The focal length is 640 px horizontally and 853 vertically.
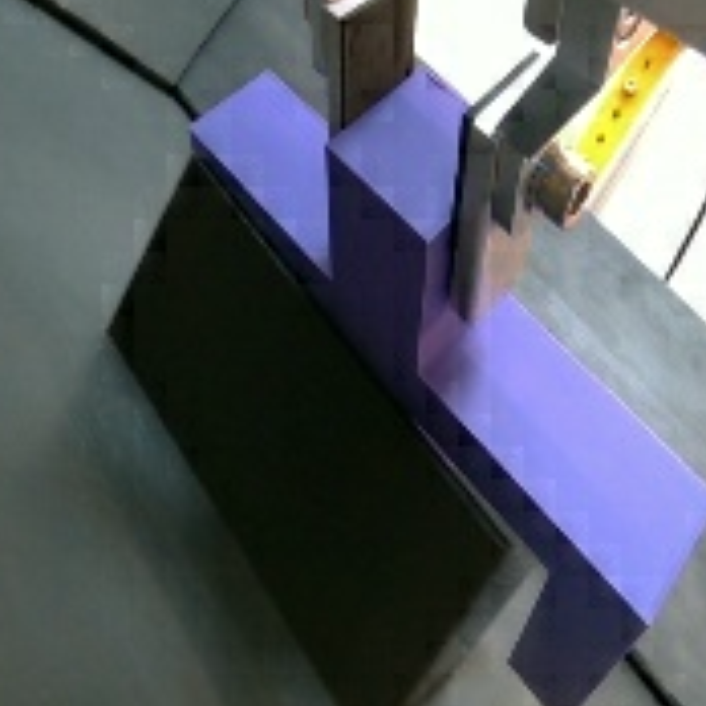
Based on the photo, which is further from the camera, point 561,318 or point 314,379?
point 561,318

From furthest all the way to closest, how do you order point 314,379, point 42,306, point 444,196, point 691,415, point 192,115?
point 192,115 > point 691,415 > point 42,306 > point 314,379 > point 444,196

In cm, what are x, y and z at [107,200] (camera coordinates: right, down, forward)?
(-10.2, -4.7, 26.8)

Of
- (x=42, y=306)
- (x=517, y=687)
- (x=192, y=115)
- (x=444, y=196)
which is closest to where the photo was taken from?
(x=444, y=196)

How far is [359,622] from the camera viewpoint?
0.148 meters

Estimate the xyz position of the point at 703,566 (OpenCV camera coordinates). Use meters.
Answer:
(0.199, 0.091, 0.350)

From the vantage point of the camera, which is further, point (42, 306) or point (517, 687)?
point (517, 687)

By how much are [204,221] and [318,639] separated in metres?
0.090

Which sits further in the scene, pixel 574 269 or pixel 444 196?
pixel 574 269

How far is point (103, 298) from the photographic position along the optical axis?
207 millimetres

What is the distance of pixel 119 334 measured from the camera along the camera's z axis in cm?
19.2

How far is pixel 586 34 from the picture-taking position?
3.82 inches

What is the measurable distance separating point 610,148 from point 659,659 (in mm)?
328

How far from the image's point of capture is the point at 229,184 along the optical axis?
7.20 inches

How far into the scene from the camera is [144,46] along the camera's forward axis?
481mm

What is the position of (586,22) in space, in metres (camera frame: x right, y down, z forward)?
(0.036, -0.038, 0.096)

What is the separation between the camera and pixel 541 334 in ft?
0.508

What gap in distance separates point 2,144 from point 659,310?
0.399 metres

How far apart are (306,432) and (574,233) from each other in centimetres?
36.3

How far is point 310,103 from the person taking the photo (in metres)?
0.512

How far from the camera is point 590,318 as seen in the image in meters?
0.429

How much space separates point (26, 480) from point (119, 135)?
0.245 meters

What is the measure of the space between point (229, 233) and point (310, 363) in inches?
1.49
